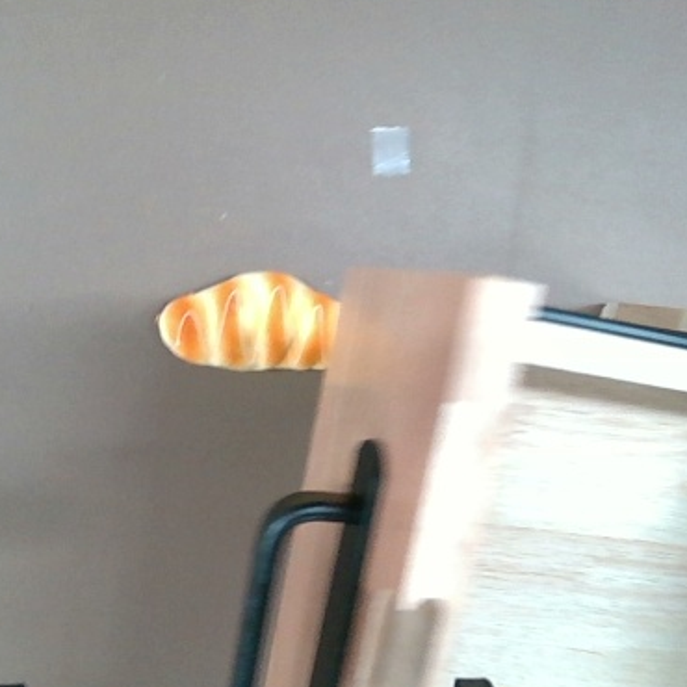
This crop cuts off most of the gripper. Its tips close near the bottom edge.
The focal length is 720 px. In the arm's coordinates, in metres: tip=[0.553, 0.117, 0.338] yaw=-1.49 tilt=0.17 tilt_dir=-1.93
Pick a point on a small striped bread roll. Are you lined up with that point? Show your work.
Small striped bread roll: pixel (246, 324)
Going straight down, the gripper lands at: (190, 390)
Error right in the picture ~ 0.035 m
Error up in the picture ~ 0.046 m
Picture right, in the arm's axes = (cos(yaw), sin(yaw)) = (cos(-1.49), sin(-1.49)) = (0.081, -0.997)
Picture up, in the arm's axes = (-sin(yaw), cos(yaw)) = (0.997, 0.081)
Move = error right * picture right + error up * picture up = 0.035 * (0.081, -0.997) + 0.046 * (0.997, 0.081) = (0.049, -0.031) m
Target = tip + move = (0.553, 0.117) + (0.049, -0.031) = (0.602, 0.086) m
Distance to move = sqrt(0.049**2 + (-0.031)**2) = 0.058 m
Lined up (within 0.02 m)? 0.058 >= 0.02, so no
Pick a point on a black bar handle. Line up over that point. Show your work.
Black bar handle: pixel (246, 671)
Going straight down, the gripper lands at: (190, 390)
Error right in the picture ~ 0.008 m
Error up in the picture ~ -0.050 m
Picture right, in the arm's axes = (cos(yaw), sin(yaw)) = (cos(-1.49), sin(-1.49)) = (0.081, -0.997)
Picture up, in the arm's axes = (-sin(yaw), cos(yaw)) = (0.997, 0.081)
Move = error right * picture right + error up * picture up = 0.008 * (0.081, -0.997) + (-0.050) * (0.997, 0.081) = (-0.049, -0.012) m
Target = tip + move = (0.553, 0.117) + (-0.049, -0.012) = (0.504, 0.105) m
Distance to move = sqrt((-0.049)**2 + (-0.012)**2) = 0.050 m
Lined up to begin with (within 0.02 m)? 0.050 >= 0.02, so no
